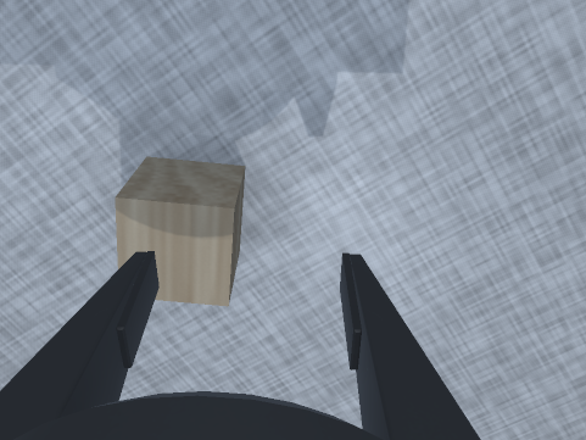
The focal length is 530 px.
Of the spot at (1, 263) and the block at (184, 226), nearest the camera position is the block at (184, 226).
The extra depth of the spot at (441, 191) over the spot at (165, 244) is 2.9 cm.
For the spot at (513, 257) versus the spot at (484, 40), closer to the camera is the spot at (484, 40).
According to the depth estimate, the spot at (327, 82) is 17.1 cm from the camera.
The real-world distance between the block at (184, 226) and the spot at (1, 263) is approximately 9.4 cm.
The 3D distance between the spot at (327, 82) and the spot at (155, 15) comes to 5.8 cm.
